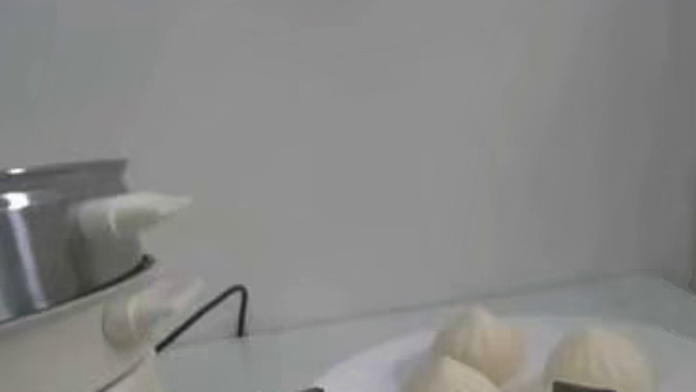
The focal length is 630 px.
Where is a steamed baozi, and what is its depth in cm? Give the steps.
Location: (481, 339)
Endpoints: (447, 326), (521, 361)
Span in pixels = sqrt((521 - 447)**2 + (361 - 326)**2) = 82 px
True span ~ 6.6 cm
Depth = focal length * true span / span in pixels = 630 * 6.6 / 82 = 50.7 cm
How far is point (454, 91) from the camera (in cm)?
72.7
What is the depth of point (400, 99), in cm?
72.0
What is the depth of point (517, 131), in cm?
74.7
